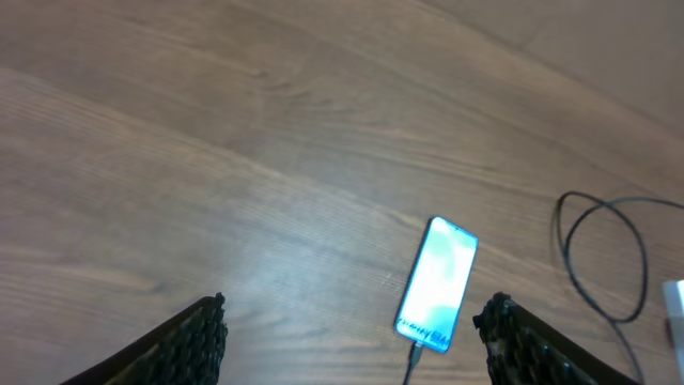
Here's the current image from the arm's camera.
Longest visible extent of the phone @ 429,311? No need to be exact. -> 15 cm
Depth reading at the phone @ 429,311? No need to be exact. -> 43 cm
